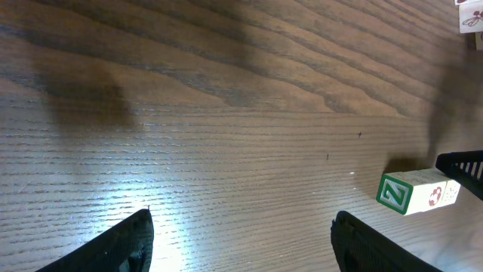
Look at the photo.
> How far left/right must the TCP travel to sit in line with the block at (418, 191)?
[A] right 6.2 inches
[B] left 6.2 inches
[A] right 6.2 inches
> The block at (418, 191): still ahead of the fingertips after they advance 1.9 inches in the direction they face?
[A] Yes
[B] No
[A] Yes
